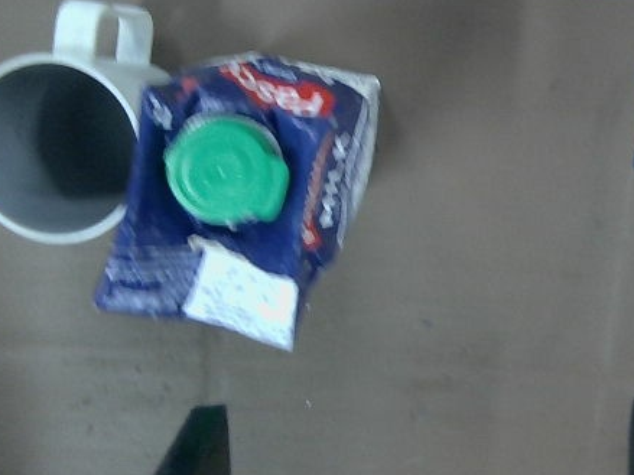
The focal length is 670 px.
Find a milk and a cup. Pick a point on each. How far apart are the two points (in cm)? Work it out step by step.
Milk: pixel (244, 194), depth ≈ 22.7 cm
Cup: pixel (41, 149), depth ≈ 34.1 cm
Offset across the image ≈ 12.9 cm
Depth offset = 34.1 − 22.7 = 11.4 cm
Distance = √(offset across the image² + depth offset²) = √(12.9² + 11.4²) = 17.2 cm
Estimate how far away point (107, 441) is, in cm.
45.7
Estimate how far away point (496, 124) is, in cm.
40.3
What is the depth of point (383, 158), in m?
0.41
